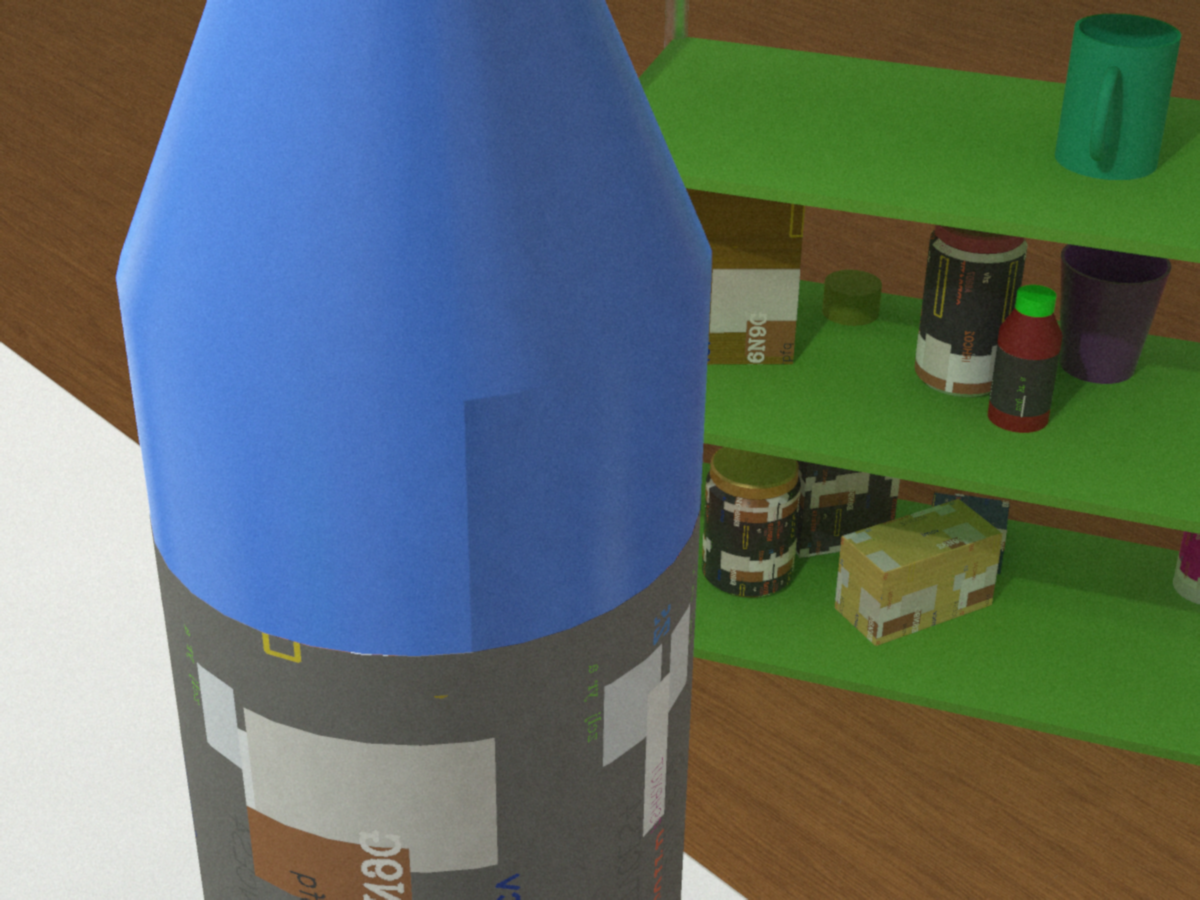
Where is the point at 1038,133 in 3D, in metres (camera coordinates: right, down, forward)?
(0.343, -0.248, 1.442)

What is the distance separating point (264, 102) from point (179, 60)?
2.73m

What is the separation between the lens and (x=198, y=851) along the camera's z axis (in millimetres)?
274

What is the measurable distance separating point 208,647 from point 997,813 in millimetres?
1277

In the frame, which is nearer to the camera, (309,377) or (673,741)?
(309,377)

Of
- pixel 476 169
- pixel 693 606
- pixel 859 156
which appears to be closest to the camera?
pixel 476 169

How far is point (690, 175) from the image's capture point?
53.72 inches

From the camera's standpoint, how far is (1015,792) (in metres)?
1.46

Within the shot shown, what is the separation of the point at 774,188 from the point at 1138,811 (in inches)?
22.22

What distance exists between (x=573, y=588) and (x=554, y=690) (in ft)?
0.05

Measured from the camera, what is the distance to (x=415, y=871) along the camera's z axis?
0.24 meters

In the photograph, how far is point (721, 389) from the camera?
153.2cm

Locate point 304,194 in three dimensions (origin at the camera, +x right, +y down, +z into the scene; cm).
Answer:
(-3.3, -2.8, 20.4)

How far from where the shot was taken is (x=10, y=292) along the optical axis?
2157 millimetres

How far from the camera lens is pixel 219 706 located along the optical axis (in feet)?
0.80

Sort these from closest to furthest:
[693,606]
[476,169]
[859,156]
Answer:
[476,169] < [693,606] < [859,156]

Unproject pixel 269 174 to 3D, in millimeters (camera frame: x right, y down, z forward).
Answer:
(-37, -31, 205)

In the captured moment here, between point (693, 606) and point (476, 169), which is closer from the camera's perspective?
point (476, 169)

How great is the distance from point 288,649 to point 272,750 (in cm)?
1.8

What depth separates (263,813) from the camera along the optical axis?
247 millimetres

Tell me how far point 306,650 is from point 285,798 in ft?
0.09

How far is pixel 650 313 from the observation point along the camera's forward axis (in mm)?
218

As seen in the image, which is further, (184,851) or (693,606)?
(184,851)
